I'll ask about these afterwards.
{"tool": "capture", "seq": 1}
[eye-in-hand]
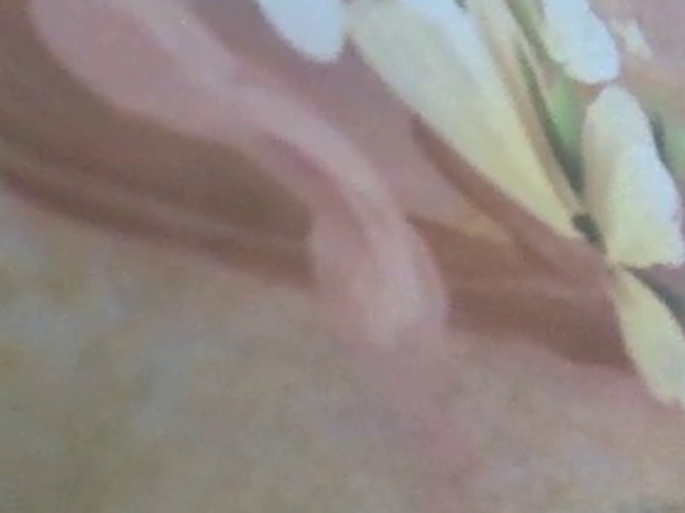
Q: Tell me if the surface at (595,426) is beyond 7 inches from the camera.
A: No.
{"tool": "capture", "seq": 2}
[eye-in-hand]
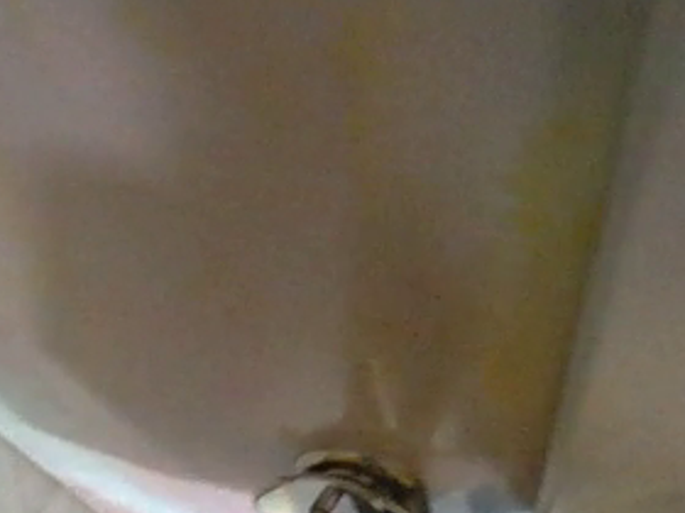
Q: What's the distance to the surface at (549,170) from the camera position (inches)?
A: 2.3 inches.
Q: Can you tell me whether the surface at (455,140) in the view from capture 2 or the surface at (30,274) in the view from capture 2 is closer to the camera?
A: The surface at (455,140) in the view from capture 2.
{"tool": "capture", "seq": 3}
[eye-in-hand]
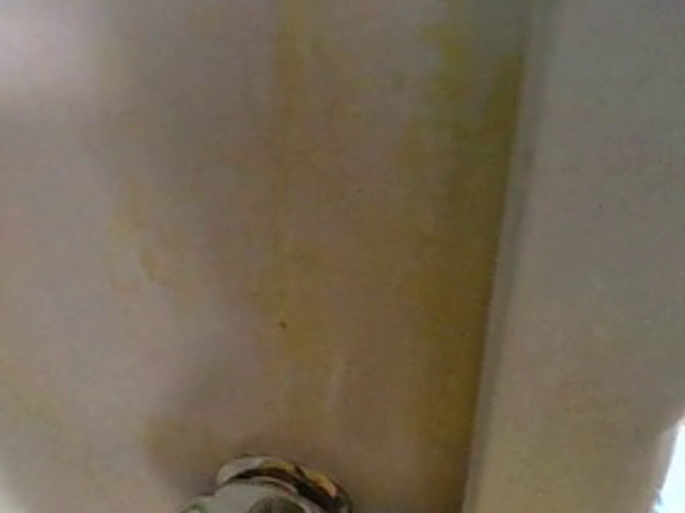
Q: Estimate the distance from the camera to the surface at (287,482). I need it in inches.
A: 3.5 inches.
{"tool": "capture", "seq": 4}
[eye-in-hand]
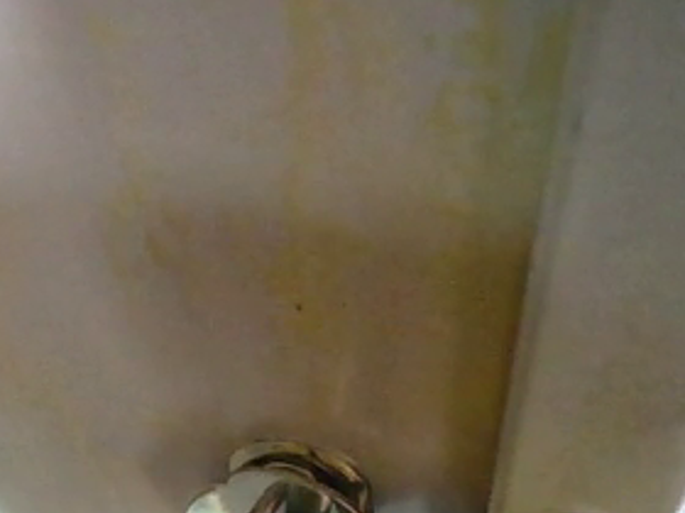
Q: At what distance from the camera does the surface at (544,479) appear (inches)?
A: 3.1 inches.
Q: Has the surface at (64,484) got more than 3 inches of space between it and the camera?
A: Yes.
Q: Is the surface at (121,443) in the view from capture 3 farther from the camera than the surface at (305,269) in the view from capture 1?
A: Yes.
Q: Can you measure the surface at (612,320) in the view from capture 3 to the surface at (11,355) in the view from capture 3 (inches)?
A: 2.1 inches.
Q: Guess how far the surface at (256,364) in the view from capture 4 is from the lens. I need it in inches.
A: 3.1 inches.
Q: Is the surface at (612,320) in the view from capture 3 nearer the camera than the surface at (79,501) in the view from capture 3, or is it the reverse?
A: The surface at (612,320) in the view from capture 3.
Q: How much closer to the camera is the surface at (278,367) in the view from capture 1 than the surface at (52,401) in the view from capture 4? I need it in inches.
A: 1.0 inches.
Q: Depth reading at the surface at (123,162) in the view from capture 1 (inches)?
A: 2.5 inches.
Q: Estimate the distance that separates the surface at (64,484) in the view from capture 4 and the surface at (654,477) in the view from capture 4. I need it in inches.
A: 2.6 inches.
